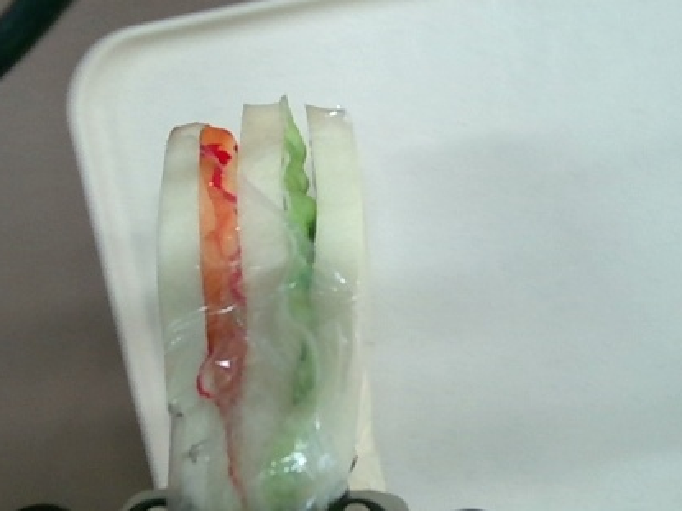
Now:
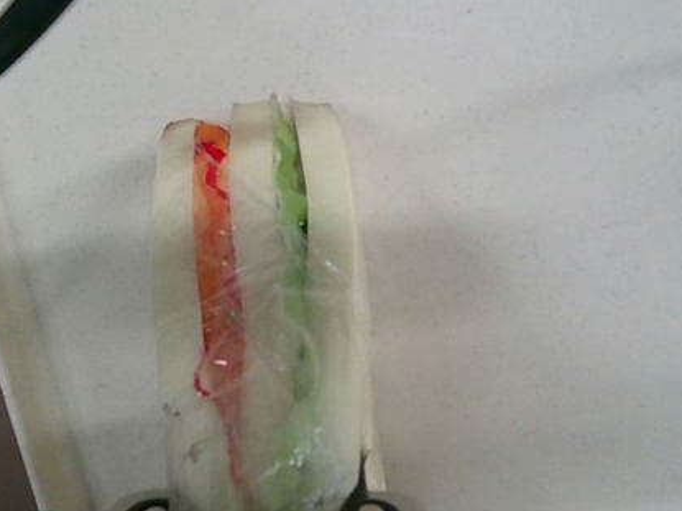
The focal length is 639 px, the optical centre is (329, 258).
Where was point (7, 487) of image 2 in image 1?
[124, 456]
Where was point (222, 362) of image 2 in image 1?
moved
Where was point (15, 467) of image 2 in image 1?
[131, 441]
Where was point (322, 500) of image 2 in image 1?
moved
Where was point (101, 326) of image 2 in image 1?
hidden
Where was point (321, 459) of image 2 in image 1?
moved
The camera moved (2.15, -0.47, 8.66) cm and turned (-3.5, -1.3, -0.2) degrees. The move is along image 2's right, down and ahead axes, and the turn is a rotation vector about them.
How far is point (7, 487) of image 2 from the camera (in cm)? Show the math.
Match in image 1: (124, 456)
Lens distortion: small
Without the rotation = (124, 456) rotated by (3.5, 1.3, 0.2) degrees = (143, 412)
Parallax in x = 143 - 7 = 136 px
Pixels from centre = 143 - 329 = -186 px
Depth = (focal length * move right - pixels from centre * move ahead) / parallax = (639 * 2.15 - (-186) * 8.66) / 136 = (1373.85 - (-1610.76)) / 136 = 2984.61 / 136 = 21.9 cm
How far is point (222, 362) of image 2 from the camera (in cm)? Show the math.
Match in image 1: it moved, so can't triangulate
Depth by eye: about 12.2 cm
